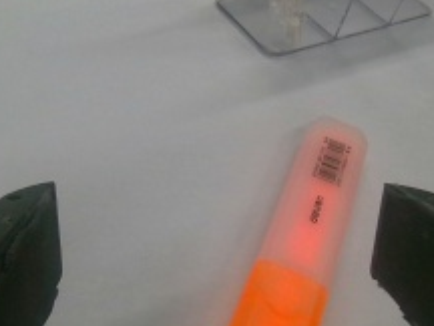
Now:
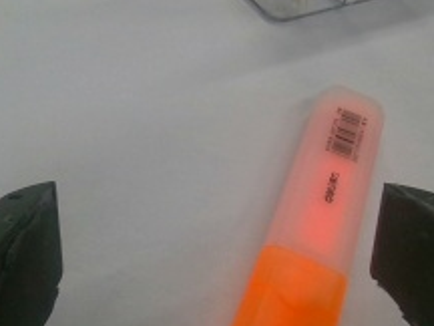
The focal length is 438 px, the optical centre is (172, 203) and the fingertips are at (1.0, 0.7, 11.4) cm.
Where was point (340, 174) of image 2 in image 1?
[325, 197]
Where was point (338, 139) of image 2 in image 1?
[324, 166]
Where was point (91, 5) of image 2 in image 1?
[103, 41]
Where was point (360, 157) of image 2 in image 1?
[343, 182]
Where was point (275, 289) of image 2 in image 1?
[264, 299]
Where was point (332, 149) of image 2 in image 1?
[318, 175]
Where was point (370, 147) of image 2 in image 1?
[353, 173]
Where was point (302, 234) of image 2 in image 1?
[289, 250]
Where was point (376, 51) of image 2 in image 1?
[364, 82]
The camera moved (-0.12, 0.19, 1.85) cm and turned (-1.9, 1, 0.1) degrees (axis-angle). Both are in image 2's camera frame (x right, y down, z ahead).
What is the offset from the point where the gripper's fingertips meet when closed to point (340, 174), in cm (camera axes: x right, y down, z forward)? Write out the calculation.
Same point in image 1: (325, 197)
Lens distortion: small
Without the rotation = (325, 197) rotated by (1.9, -1, -0.1) degrees = (317, 182)
Parallax in x = 317 - 340 = -23 px
Pixels from centre = 317 - 172 = 145 px
Depth = (focal length · move right - pixels from centre · move ahead) / parallax = (438 · (-0.12) - 145 · 1.85) / (-23) = (-52.56 - 268.25) / (-23) = -320.81 / (-23) = 13.9 cm
Right of the camera = (x - centre x) · depth / focal length = (340 - 172) · 13.9 / 438 = 5.3 cm
Down from the camera = (y - centre y) · depth / focal length = (174 - 203) · 13.9 / 438 = -0.9 cm
From the fingertips = (right, down, depth) - fingertips = (5.3, -0.9, 13.9) - (1.0, 0.7, 11.4) = (4.3, -1.6, 2.5) cm
Is that point where the fingertips would close? no
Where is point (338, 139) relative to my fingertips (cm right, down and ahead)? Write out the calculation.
Same point in image 1: (324, 166)
Lens distortion: small
Without the rotation = (324, 166) rotated by (1.9, -1, -0.1) degrees = (316, 151)
Parallax in x = 316 - 338 = -22 px
Pixels from centre = 316 - 172 = 144 px
Depth = (focal length · move right - pixels from centre · move ahead) / parallax = (438 · (-0.12) - 144 · 1.85) / (-22) = (-52.56 - 266.4) / (-22) = -318.96 / (-22) = 14.5 cm
Right of the camera = (x - centre x) · depth / focal length = (338 - 172) · 14.5 / 438 = 5.5 cm
Down from the camera = (y - centre y) · depth / focal length = (139 - 203) · 14.5 / 438 = -2.1 cm
From the fingertips = (right, down, depth) - fingertips = (5.5, -2.1, 14.5) - (1.0, 0.7, 11.4) = (4.5, -2.8, 3.1) cm
Is that point where the fingertips would close? no
